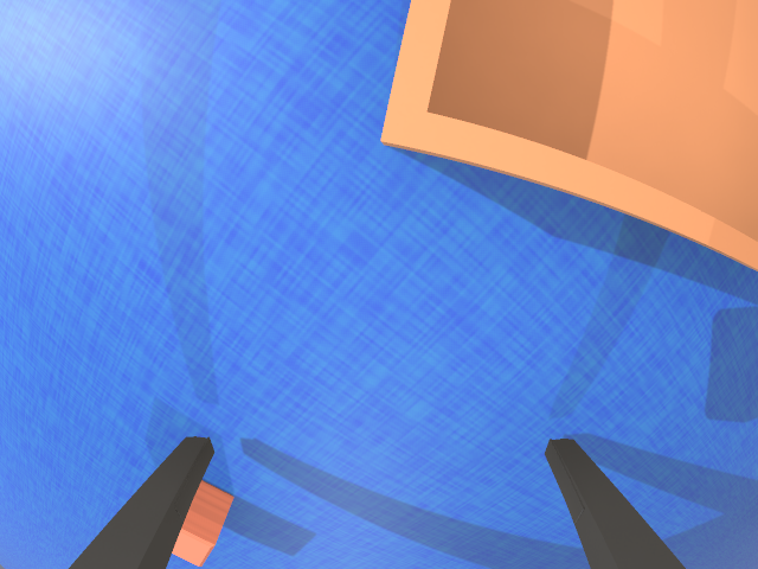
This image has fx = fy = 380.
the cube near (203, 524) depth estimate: 4 in.
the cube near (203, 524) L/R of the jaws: Left.
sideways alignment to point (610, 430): Right 3 in.
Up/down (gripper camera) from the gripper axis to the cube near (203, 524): Down.
